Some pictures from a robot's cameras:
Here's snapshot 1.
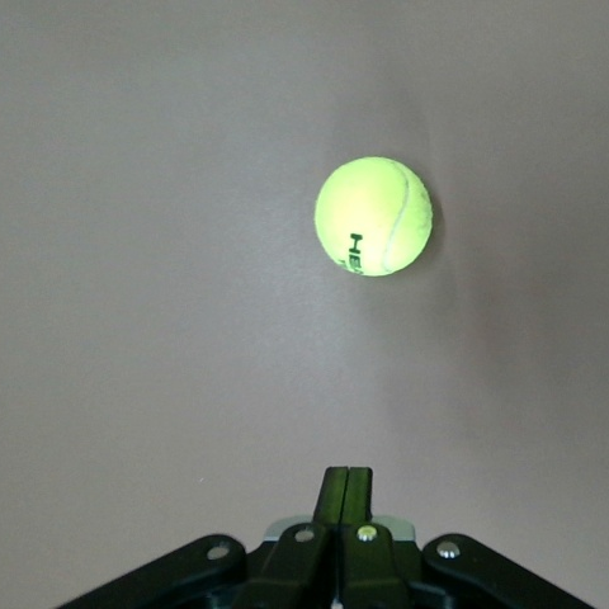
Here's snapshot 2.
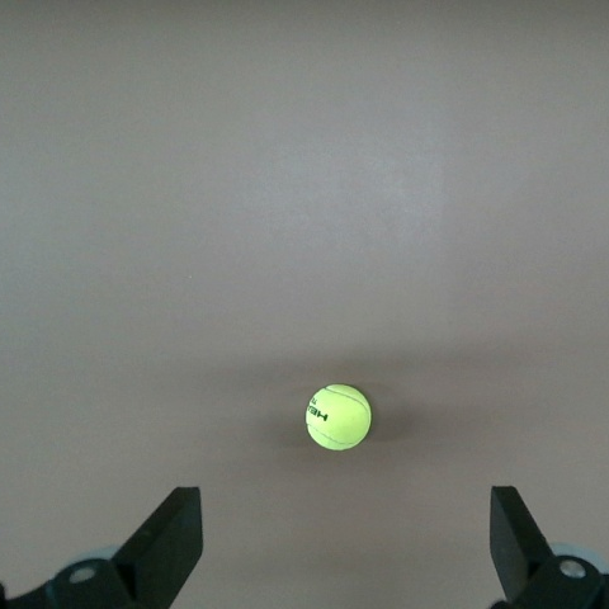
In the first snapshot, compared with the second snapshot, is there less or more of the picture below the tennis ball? more
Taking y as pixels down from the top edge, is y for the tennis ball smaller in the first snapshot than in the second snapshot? yes
